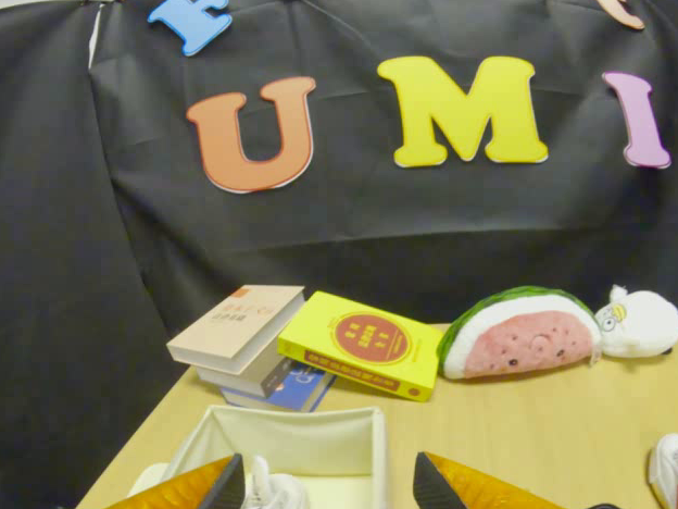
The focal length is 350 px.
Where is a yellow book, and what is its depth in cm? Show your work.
Location: (363, 343)
Edges: (291, 319), (436, 368)
Size in pixels = sqrt((436 - 291)^2 + (368 - 319)^2) = 153 px
Actual size ≈ 26.4 cm
Depth = focal length * actual size / size in pixels = 350 * 26.4 / 153 = 60.4 cm
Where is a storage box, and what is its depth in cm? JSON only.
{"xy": [319, 446], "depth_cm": 36.2}
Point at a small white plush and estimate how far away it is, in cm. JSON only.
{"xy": [624, 319], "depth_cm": 48.1}
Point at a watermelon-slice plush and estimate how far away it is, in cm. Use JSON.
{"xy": [527, 330], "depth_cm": 50.0}
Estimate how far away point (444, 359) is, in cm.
55.9
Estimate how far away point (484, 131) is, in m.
0.627
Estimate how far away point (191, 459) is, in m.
0.309
